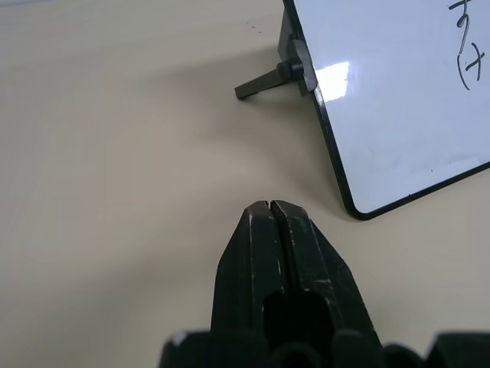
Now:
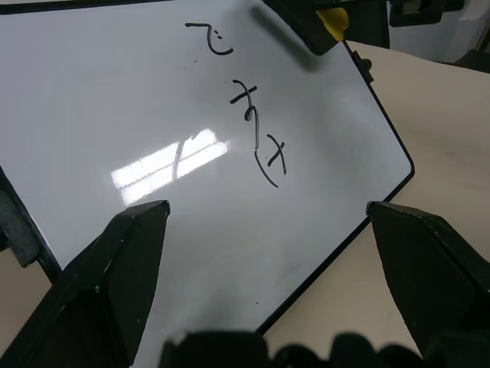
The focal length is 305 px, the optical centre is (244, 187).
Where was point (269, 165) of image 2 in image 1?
[466, 69]
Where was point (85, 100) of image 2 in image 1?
out of view
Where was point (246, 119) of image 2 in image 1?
[458, 25]
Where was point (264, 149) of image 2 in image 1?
[466, 55]
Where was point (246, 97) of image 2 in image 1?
[463, 6]
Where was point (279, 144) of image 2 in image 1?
[480, 53]
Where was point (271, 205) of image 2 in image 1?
[459, 103]
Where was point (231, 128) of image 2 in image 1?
[443, 31]
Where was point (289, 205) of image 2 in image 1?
[473, 108]
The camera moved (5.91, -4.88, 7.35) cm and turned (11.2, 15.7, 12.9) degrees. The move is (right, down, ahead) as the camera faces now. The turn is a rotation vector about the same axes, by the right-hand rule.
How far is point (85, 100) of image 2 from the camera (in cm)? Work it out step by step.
Match in image 1: out of view, so can't triangulate
Depth: about 13.8 cm
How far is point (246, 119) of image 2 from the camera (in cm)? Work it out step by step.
Match in image 1: (458, 25)
Lens distortion: small
With the camera's turn undone = (458, 25) rotated by (-11.2, -15.7, -12.9) degrees = (314, 82)
Disparity in x = 314 - 246 = 68 px
Pixels from centre = 314 - 244 = 70 px
Depth = (focal length * move right - pixels from centre * move ahead) / disparity = (305 * 5.91 - 70 * 7.35) / 68 = (1802.55 - 514.5) / 68 = 1288.05 / 68 = 18.9 cm
